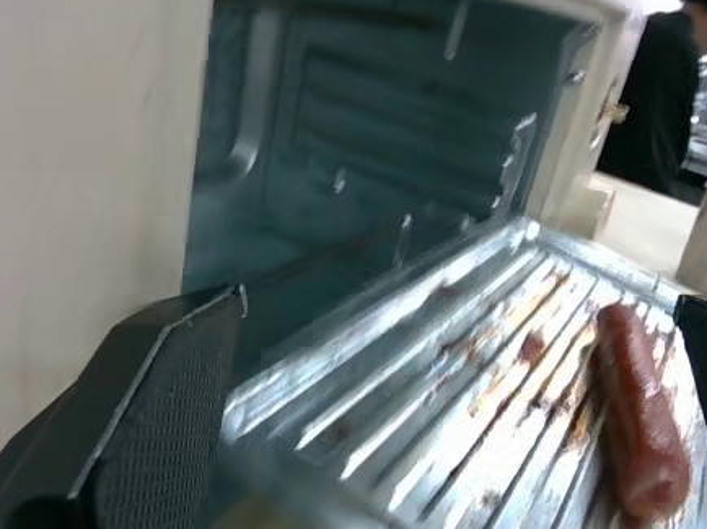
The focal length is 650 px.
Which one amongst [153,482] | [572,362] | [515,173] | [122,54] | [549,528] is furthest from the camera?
[515,173]

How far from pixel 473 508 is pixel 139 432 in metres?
0.134

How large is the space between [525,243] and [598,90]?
0.095 m

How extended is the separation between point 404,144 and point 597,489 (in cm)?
21.7

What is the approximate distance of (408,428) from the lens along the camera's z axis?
0.199 metres

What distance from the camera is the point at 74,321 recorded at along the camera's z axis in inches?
4.58

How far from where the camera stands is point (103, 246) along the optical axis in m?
0.113

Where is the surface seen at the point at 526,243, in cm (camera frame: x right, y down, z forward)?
(10.3, -1.3, 37.6)

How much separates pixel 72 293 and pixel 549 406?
17.7cm

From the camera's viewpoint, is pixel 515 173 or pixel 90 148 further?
pixel 515 173

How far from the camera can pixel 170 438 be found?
0.244 feet

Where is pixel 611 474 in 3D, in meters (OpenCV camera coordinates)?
(0.087, 0.071, 0.208)

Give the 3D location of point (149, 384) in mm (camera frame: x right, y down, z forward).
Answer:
(-21, 13, 70)

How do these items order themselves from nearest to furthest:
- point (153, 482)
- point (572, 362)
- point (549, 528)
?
point (153, 482) < point (549, 528) < point (572, 362)

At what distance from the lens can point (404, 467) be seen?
0.184 m

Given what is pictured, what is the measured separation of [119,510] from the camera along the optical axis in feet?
0.207

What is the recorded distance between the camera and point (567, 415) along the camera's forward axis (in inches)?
9.08

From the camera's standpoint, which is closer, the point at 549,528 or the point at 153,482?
the point at 153,482

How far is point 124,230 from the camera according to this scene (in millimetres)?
113

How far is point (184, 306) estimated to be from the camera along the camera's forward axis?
93mm

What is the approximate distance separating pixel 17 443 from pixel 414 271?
260mm

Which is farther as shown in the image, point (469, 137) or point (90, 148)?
point (469, 137)
